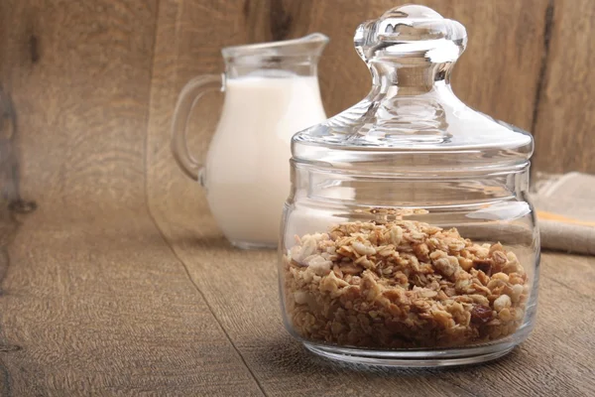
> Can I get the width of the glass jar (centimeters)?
10.6 centimeters.
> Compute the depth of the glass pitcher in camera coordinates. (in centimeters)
82.3 centimeters.
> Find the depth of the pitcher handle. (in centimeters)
87.3 centimeters.
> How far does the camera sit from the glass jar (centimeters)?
58.6 centimeters.
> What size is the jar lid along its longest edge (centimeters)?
10.0 centimeters.
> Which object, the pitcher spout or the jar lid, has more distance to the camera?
The pitcher spout.
